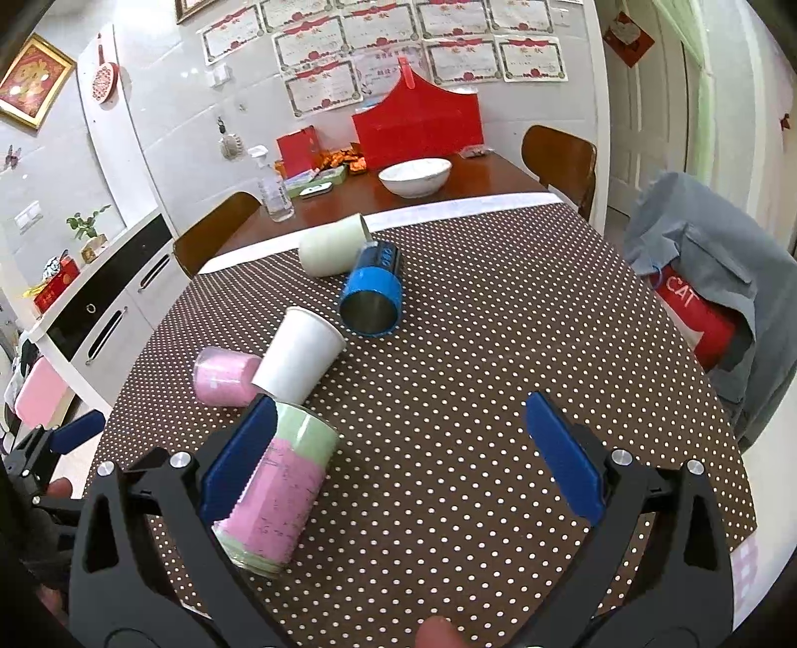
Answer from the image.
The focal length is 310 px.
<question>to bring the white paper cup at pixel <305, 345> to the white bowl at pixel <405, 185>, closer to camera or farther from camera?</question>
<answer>farther</answer>
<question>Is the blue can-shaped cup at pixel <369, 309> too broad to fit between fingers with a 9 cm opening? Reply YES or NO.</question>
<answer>NO</answer>
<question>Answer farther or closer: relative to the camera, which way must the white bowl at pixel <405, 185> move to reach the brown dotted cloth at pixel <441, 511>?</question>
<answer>closer</answer>
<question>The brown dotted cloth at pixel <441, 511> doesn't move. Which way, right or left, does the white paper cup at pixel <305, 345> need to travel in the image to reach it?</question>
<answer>right</answer>
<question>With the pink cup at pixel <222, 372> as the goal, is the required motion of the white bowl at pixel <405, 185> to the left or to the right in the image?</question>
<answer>left</answer>
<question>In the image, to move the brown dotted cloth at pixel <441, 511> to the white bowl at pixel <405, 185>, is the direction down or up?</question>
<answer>up</answer>
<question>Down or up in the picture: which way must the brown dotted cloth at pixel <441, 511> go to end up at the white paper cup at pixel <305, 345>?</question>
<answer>up</answer>
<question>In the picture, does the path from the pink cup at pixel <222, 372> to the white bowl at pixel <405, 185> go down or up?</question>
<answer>up</answer>
